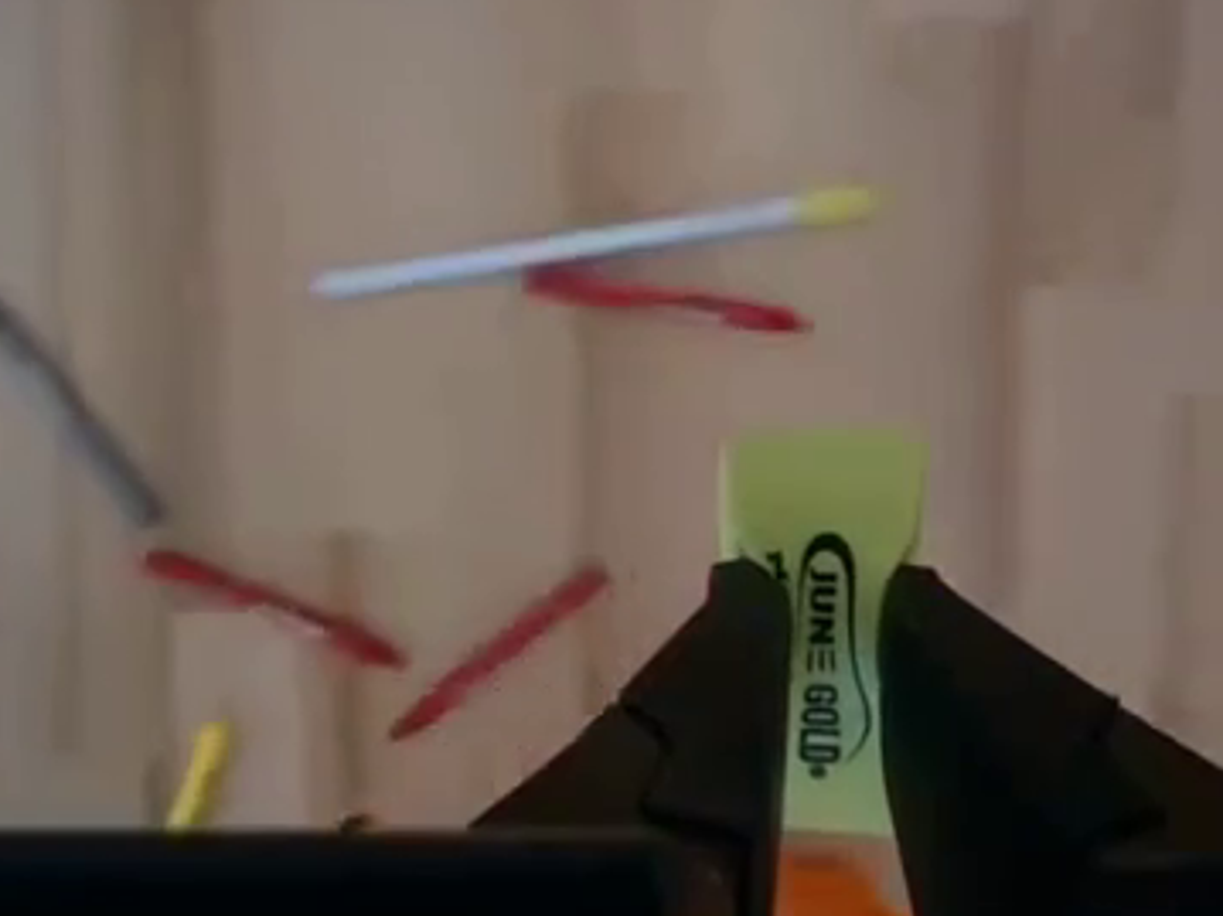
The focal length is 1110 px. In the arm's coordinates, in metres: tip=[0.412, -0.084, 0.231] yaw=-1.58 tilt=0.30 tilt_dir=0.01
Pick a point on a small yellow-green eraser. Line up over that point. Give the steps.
Small yellow-green eraser: pixel (826, 502)
Going straight down, the gripper lands at: (848, 630)
Gap right in the image: about -0.002 m
Gap up in the image: about 0.013 m
Image right, in the arm's axes = (cos(yaw), sin(yaw)) = (cos(-1.58), sin(-1.58)) = (-0.009, -1.000)
Image up, in the arm's axes = (-sin(yaw), cos(yaw)) = (1.000, -0.009)
Move = gap right * image right + gap up * image up = -0.002 * (-0.009, -1.000) + 0.013 * (1.000, -0.009) = (0.013, 0.002) m
Goal = tip + move = (0.412, -0.084) + (0.013, 0.002) = (0.425, -0.082) m
Distance to move = sqrt(0.013^2 + 0.002^2) = 0.013 m
Lined up before the move (within 0.02 m)? 0.013 < 0.02, so yes
